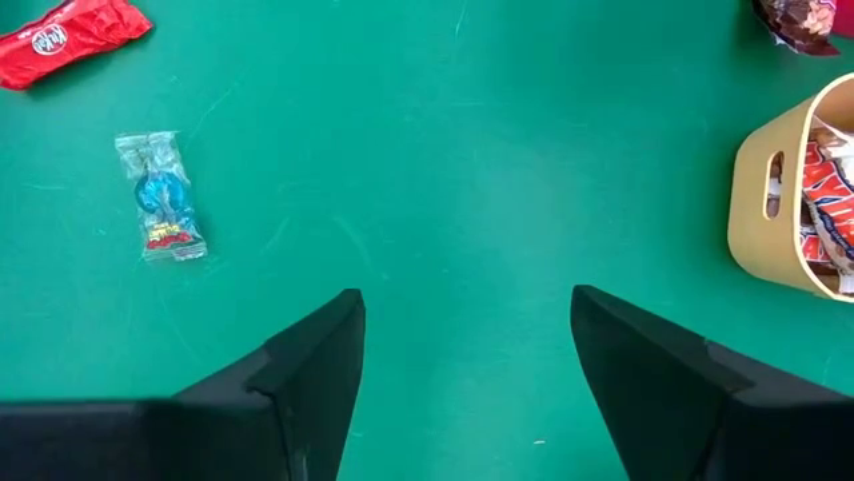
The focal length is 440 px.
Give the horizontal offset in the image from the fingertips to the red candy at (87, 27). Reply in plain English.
Looks like 7.8 in left.

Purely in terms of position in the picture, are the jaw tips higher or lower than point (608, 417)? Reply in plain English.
The jaw tips are higher in the picture.

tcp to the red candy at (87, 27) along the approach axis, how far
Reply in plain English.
Still 6.6 in.

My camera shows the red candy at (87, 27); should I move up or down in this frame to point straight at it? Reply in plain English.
Up.

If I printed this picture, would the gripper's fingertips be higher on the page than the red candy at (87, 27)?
No.

